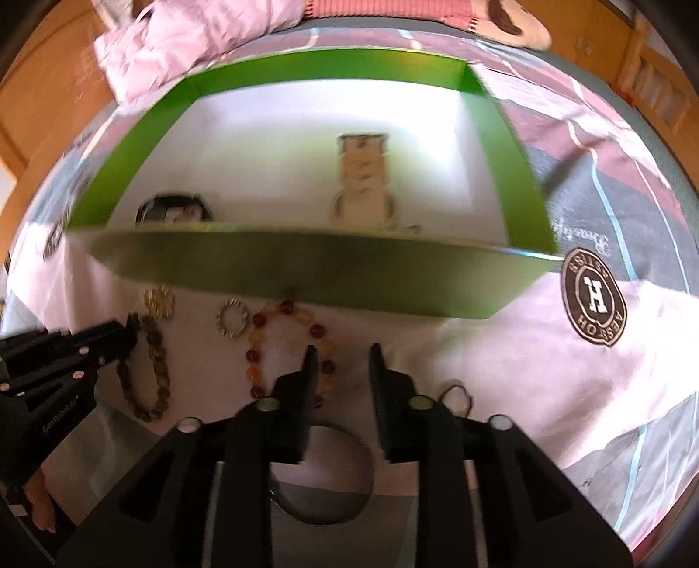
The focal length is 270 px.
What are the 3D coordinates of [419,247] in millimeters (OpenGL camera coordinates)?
(24, 12, -83)

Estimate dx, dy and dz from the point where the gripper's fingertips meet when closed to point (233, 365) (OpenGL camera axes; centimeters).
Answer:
(-6.4, -0.9, -0.9)

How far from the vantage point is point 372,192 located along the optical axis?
110 millimetres

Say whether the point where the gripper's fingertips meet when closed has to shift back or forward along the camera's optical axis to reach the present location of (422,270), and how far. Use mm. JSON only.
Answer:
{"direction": "back", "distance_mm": 32}

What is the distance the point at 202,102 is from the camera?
21.3cm

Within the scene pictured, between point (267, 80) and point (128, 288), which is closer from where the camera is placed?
point (128, 288)

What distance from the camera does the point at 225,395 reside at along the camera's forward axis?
131mm

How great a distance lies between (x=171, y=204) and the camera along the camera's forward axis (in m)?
0.170

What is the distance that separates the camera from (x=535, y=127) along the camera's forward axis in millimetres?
223

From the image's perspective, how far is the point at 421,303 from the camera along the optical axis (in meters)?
0.127

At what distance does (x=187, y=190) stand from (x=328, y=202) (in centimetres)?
13.4

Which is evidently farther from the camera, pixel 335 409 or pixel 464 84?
pixel 464 84

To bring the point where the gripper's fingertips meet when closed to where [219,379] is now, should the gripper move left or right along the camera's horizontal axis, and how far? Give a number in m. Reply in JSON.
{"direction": "left", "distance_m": 0.073}

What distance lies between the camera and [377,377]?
93mm

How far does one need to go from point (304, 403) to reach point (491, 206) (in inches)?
5.61

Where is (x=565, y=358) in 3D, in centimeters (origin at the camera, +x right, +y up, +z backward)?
(14.1, -4.7, -12.5)

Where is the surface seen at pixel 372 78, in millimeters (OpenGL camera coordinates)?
(25, 186, -189)

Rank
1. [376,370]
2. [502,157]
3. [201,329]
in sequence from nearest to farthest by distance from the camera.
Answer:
1. [376,370]
2. [502,157]
3. [201,329]

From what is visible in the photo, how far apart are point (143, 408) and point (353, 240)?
0.560ft

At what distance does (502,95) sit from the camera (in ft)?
0.844

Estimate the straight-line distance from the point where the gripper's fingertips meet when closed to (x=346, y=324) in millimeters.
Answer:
21

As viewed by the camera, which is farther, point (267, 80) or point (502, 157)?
point (267, 80)

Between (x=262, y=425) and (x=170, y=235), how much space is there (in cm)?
8.2

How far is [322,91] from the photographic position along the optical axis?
0.208 metres

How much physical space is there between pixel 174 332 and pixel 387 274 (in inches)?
5.44

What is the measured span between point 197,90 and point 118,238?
213mm

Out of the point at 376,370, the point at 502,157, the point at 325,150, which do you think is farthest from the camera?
the point at 325,150
